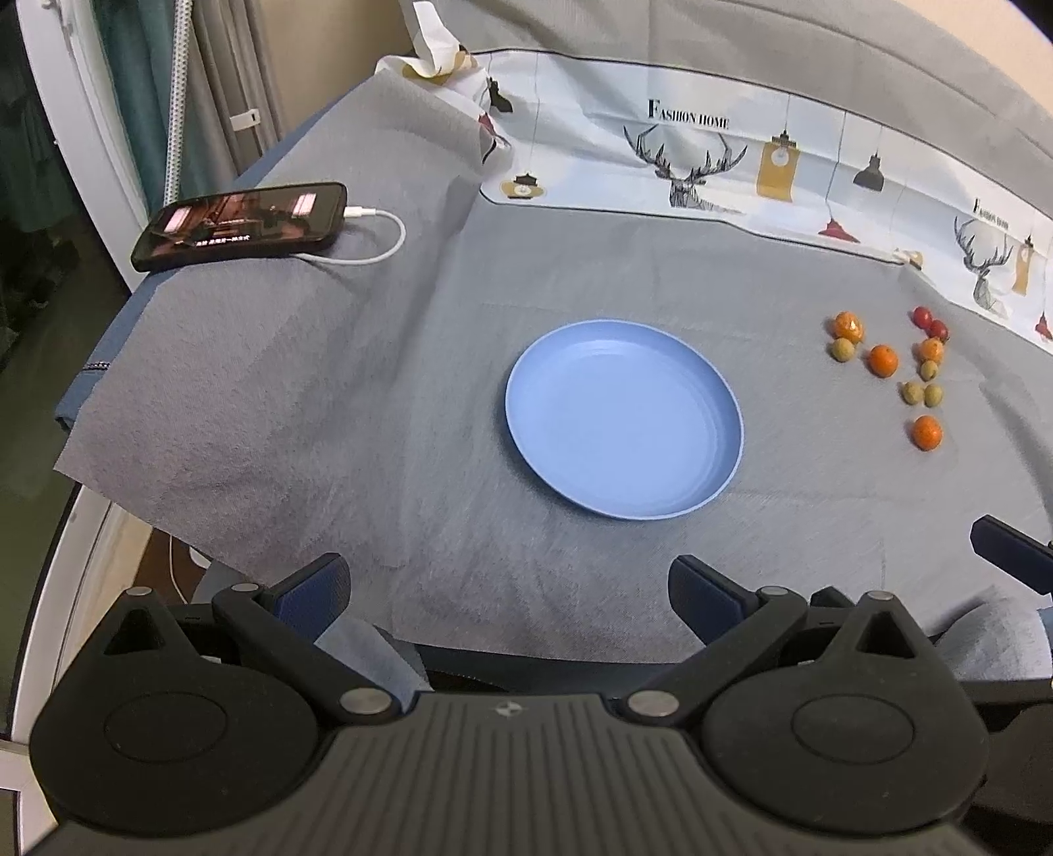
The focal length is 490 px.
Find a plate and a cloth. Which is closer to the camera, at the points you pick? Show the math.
Plate: at (624, 422), depth ~ 39.6 cm
Cloth: at (277, 396), depth ~ 25.5 cm
Depths: 25.5 < 39.6
Closer: cloth
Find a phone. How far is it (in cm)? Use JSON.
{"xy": [244, 224], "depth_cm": 27.9}
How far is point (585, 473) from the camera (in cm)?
37.0
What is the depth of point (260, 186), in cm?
31.7
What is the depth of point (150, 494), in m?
0.193
